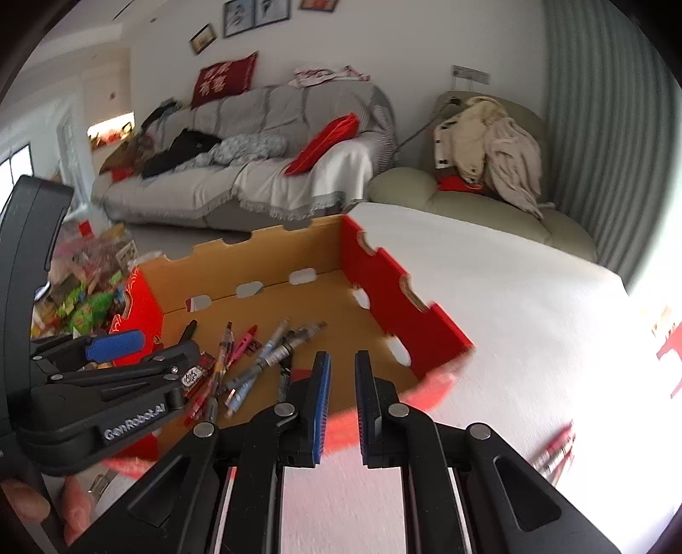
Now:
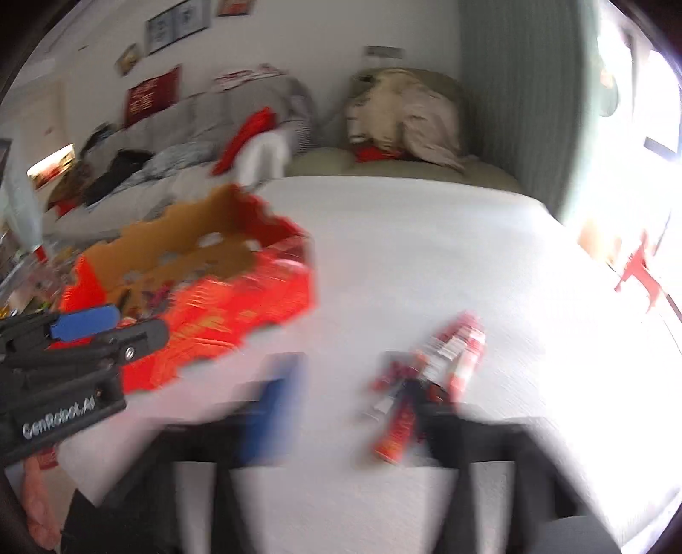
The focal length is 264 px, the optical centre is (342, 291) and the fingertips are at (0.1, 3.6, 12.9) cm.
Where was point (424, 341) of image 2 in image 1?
[537, 455]
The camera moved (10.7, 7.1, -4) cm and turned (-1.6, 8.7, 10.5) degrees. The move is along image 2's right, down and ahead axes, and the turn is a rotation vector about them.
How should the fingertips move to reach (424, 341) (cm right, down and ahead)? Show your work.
Same point in image 1: (537, 455)
Lens distortion: too large to triangulate
Estimated depth ≈ 24.8 cm
Right of the camera ≈ 8.1 cm
Down from the camera ≈ 5.0 cm
From the fingertips = (right, down, depth) - fingertips = (8.1, 5.0, 24.8) - (0.1, 3.6, 12.9) = (8.0, 1.4, 11.9) cm
Would the fingertips close on that exact spot? no
